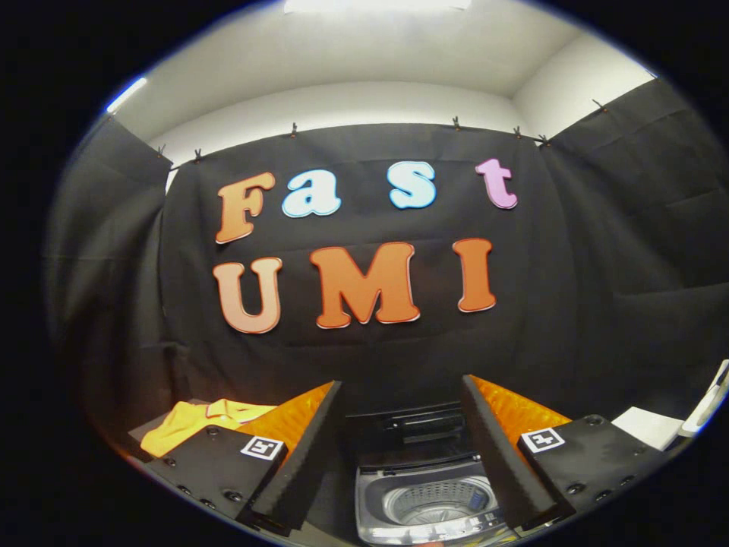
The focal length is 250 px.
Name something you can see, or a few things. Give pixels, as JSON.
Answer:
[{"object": "small top-loading washing machine", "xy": [432, 502]}, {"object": "yellow garment", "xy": [200, 422]}]

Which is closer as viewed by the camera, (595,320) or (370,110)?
(595,320)

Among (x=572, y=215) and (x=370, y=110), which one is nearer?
(x=572, y=215)

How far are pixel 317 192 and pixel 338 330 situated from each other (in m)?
0.636

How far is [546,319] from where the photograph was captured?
33.38 inches

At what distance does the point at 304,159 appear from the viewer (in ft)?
3.227

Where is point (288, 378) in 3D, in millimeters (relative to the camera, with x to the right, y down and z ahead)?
(-320, 472, 857)

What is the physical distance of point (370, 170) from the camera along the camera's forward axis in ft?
3.159

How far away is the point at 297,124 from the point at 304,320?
1170mm

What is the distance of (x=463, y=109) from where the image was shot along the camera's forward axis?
1111 millimetres

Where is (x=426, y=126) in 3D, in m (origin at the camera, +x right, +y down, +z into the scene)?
(0.278, -0.860, 0.994)

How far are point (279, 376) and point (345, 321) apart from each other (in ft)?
1.270

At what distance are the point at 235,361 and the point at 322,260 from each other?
621mm

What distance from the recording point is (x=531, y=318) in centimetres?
85.6

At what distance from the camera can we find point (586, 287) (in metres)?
0.769

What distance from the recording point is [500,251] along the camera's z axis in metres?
0.897

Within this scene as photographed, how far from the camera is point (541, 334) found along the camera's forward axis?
0.842 metres
